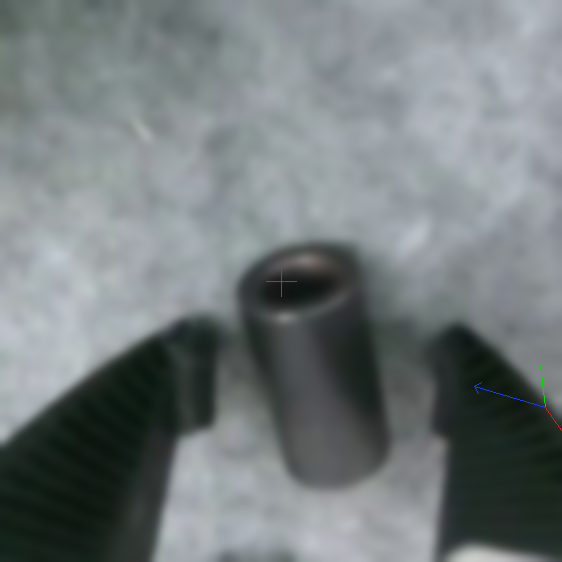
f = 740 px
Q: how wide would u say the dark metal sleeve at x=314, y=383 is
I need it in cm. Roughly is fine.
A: It's about 2 cm across.
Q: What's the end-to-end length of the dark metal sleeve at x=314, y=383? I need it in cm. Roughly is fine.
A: About 4 cm, I think.
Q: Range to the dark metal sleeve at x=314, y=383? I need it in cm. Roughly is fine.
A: 11 cm or so.
